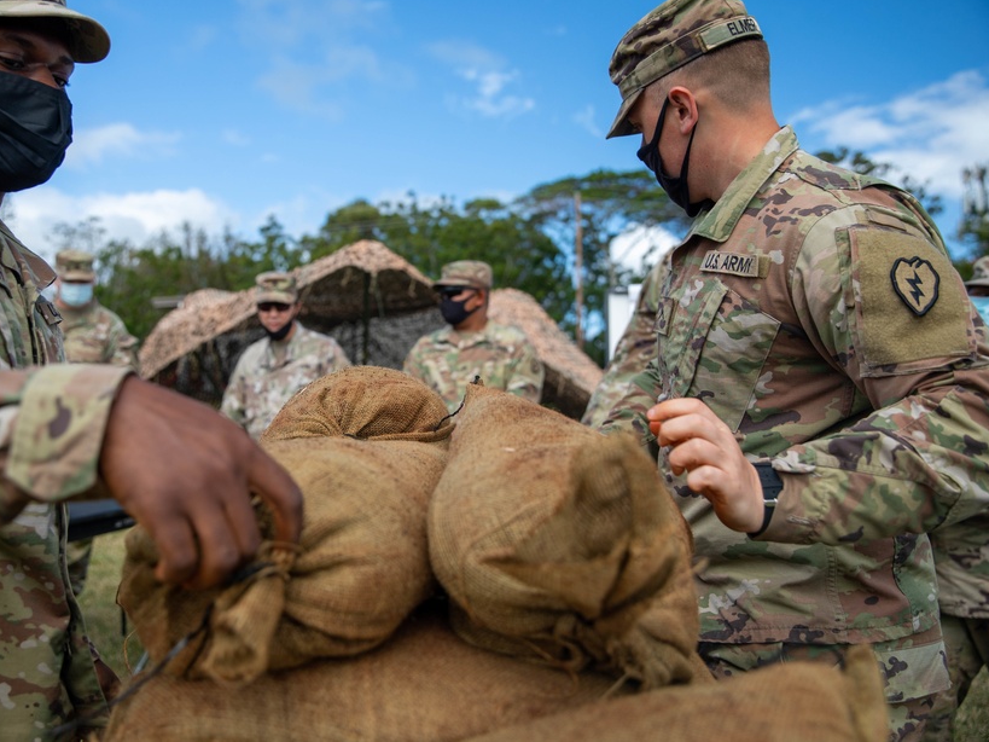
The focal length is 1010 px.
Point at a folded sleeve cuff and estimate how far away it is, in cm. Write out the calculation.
Location: (62, 429)
Edges: (34, 498), (89, 364)
Span in pixels = √((89 − 34)² + (498 − 364)²) = 145 px
Physical span ≈ 11.8 cm
Distance from the camera = focal length × physical span ÷ span in pixels = 1010 × 11.8 ÷ 145 = 82.2 cm
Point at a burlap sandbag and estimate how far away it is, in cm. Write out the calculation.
Location: (308, 578)
Edges: (153, 660), (446, 452)
Span in pixels = √((446 − 153)² + (660 − 452)²) = 359 px
Physical span ≈ 32.2 cm
Distance from the camera = focal length × physical span ÷ span in pixels = 1010 × 32.2 ÷ 359 = 90.6 cm
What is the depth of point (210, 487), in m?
0.819
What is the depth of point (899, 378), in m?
1.250
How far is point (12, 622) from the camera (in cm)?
115.5
